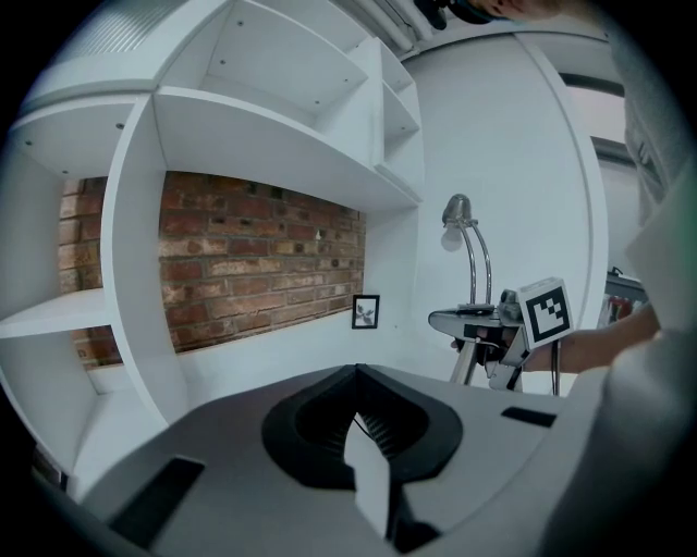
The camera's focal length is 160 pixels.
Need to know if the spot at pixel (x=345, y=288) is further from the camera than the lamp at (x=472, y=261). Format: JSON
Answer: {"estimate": true}
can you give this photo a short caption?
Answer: gripper view of white shelves and brick
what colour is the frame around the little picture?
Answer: black
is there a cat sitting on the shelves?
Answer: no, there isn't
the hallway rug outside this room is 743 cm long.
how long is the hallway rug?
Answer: 743 cm
